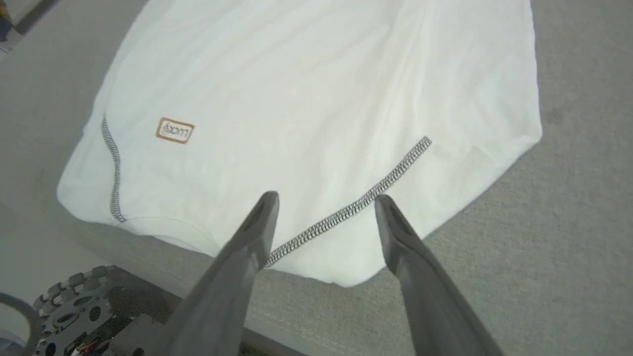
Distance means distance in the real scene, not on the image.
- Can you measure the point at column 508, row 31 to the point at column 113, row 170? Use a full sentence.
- As the crow flies, the point at column 508, row 31 to the point at column 113, row 170 is 36.9 cm.
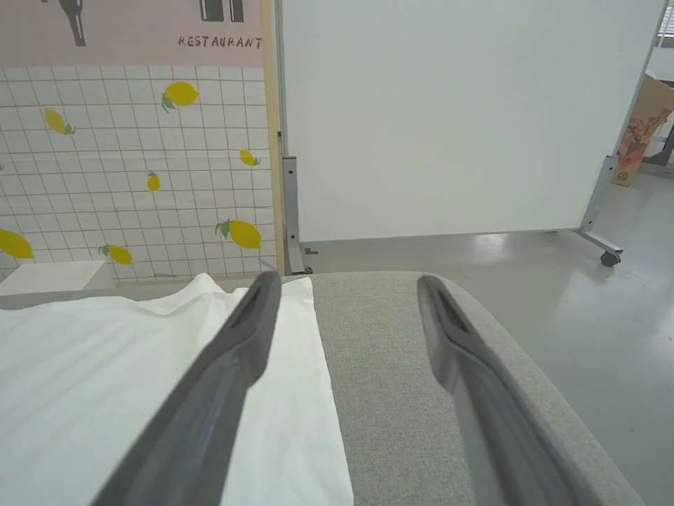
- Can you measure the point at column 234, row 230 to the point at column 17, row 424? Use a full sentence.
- As the crow flies, the point at column 234, row 230 to the point at column 17, row 424 is 70.9 cm.
